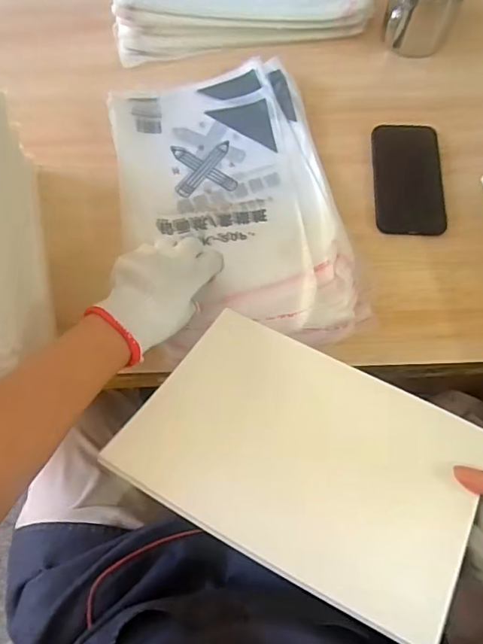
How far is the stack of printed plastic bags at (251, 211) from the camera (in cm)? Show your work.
Opposite edges: (243, 64), (322, 345)
Real size across the view ≈ 32.7 cm
Size in pixels = √((322 − 243)² + (345 − 64)²) = 292 px
Focal length ≈ 510 px
Distance = focal length × real size ÷ size in pixels = 510 × 32.7 ÷ 292 = 57.1 cm
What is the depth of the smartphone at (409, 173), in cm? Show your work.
Opposite edges: (404, 125), (412, 235)
Real size across the view ≈ 13.0 cm
Size in pixels = √((412 − 404)² + (235 − 125)²) = 110 px
Distance = focal length × real size ÷ size in pixels = 510 × 13.0 ÷ 110 = 60.3 cm
